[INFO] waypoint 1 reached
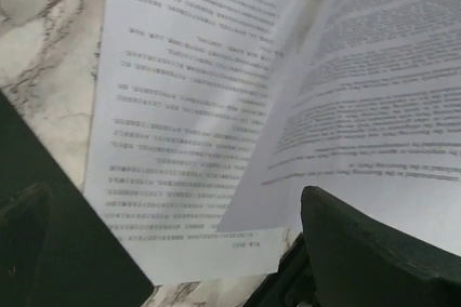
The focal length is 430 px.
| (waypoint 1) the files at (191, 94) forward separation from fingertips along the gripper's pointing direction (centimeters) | 18 |
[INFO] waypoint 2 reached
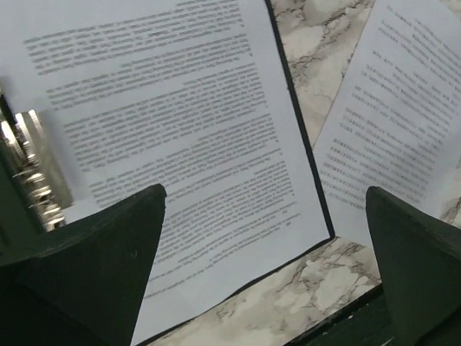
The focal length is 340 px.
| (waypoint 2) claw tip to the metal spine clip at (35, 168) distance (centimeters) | 19 |
